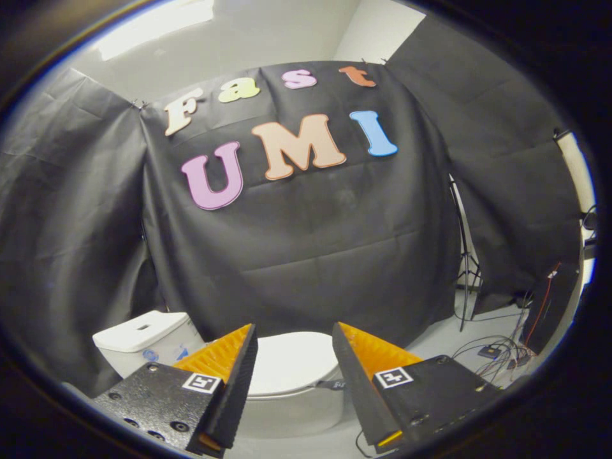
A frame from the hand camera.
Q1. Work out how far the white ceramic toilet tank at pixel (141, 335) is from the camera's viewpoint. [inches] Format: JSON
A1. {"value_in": 12}

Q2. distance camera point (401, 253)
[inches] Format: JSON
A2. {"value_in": 30}

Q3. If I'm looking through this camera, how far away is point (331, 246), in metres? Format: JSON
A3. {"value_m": 0.77}

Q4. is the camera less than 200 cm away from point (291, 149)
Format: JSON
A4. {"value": true}

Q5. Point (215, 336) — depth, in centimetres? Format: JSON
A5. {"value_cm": 72}

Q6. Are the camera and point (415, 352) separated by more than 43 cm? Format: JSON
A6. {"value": true}

